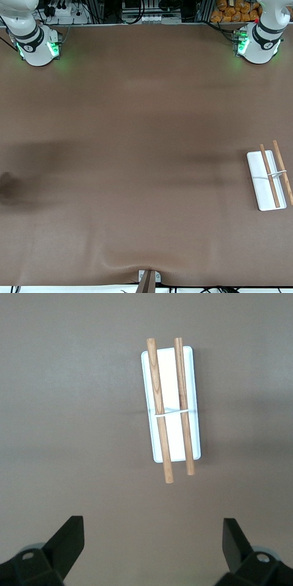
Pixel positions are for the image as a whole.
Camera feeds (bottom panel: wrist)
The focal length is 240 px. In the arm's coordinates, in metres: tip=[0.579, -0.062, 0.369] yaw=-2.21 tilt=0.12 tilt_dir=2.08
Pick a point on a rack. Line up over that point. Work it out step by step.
Rack: at (171, 406)
Spot straight below the gripper: (169, 449)
Gap right in the picture: about 0.001 m
Gap up in the picture: about 0.069 m
Picture right, in the arm's axes = (cos(yaw), sin(yaw)) = (cos(-2.21), sin(-2.21)) = (-0.597, -0.803)
Picture up, in the arm's axes = (-sin(yaw), cos(yaw)) = (0.803, -0.597)
Move = gap right * picture right + gap up * picture up = 0.001 * (-0.597, -0.803) + 0.069 * (0.803, -0.597) = (0.055, -0.042) m
Goal = tip + move = (0.579, -0.062) + (0.055, -0.042) = (0.634, -0.104) m
Distance to move = sqrt(0.055^2 + (-0.042)^2) = 0.069 m
Lined up before the move (within 0.02 m)? 0.069 >= 0.02, so no
